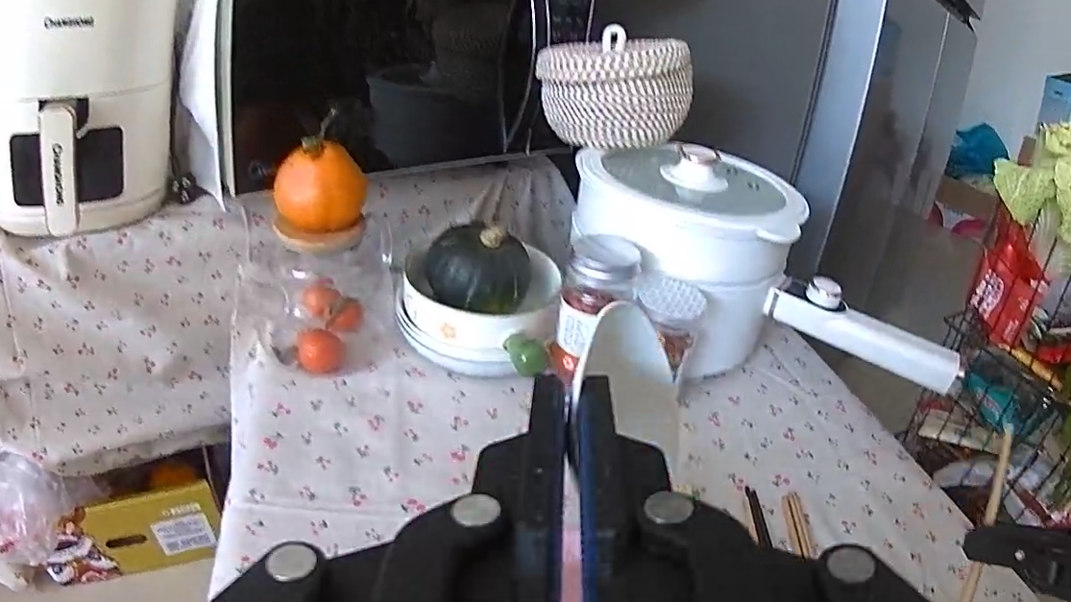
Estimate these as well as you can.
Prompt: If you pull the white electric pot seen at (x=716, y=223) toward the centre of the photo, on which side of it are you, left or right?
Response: left

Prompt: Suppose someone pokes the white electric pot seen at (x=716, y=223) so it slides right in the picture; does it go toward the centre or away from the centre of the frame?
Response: away from the centre

